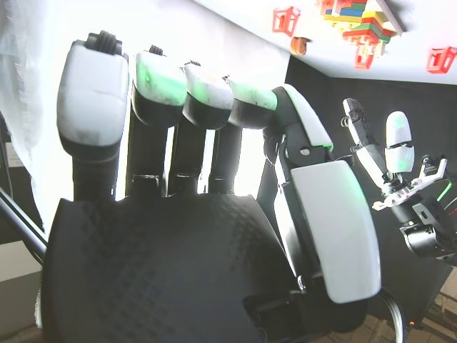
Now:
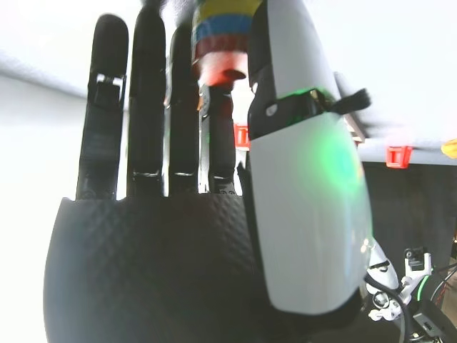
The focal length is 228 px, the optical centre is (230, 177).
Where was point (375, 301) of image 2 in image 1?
[381, 195]
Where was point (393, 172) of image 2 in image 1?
[440, 96]
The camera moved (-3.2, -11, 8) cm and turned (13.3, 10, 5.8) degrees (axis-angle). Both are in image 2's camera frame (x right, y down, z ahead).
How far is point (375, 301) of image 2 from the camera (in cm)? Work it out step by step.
In image 1: (381, 195)
Lens distortion: too large to triangulate
Depth by eye: about 39.0 cm
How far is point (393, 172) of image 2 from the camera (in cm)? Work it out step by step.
In image 1: (440, 96)
Lens distortion: too large to triangulate
Depth by eye: about 67.1 cm
